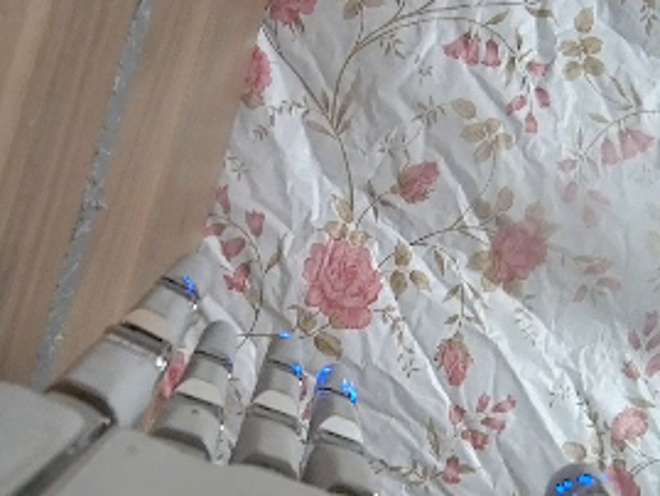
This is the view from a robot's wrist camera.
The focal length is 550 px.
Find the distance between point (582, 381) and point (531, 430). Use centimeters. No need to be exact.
7 centimeters

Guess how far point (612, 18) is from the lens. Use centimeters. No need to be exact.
58 centimeters

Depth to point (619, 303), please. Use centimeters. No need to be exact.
55 centimeters

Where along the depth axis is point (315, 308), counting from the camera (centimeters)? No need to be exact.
53 centimeters

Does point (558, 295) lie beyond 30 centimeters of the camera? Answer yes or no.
yes

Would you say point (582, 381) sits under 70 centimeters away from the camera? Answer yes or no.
yes

